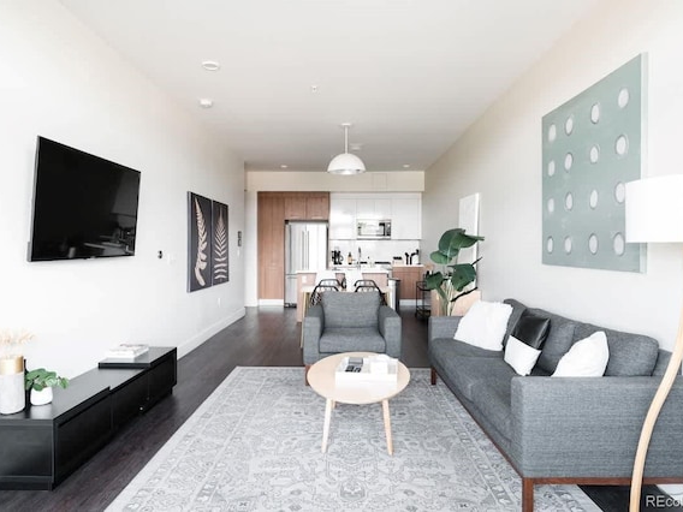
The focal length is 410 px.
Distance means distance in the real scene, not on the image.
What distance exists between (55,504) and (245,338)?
12.5 ft

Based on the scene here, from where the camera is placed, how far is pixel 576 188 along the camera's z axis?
3.00 meters

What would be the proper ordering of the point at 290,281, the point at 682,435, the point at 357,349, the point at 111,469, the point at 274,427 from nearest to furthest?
1. the point at 682,435
2. the point at 111,469
3. the point at 274,427
4. the point at 357,349
5. the point at 290,281

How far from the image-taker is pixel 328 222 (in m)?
9.21

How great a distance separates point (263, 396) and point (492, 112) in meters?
4.01

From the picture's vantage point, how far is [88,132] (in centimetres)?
316

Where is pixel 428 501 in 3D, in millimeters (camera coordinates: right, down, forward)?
(453, 1278, 2108)

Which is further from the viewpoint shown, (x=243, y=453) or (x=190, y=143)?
(x=190, y=143)

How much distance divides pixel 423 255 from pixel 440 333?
17.2ft

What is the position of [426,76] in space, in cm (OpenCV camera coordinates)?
(83, -176, 397)

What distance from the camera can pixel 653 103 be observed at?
2291mm

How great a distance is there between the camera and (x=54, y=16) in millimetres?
2788

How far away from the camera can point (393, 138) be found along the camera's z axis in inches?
247

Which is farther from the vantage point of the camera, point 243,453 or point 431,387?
point 431,387

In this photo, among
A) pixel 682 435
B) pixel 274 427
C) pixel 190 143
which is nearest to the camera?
pixel 682 435

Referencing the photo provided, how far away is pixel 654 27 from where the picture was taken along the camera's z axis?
7.54ft

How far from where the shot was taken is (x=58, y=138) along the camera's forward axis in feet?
9.28

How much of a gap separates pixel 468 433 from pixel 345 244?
677 centimetres

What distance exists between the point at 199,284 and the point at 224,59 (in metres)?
2.91

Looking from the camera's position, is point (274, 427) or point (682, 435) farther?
point (274, 427)

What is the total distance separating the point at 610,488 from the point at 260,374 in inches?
120

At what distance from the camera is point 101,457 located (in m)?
2.56

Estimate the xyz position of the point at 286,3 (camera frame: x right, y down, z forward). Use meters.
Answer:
(-0.38, -1.74, 2.78)
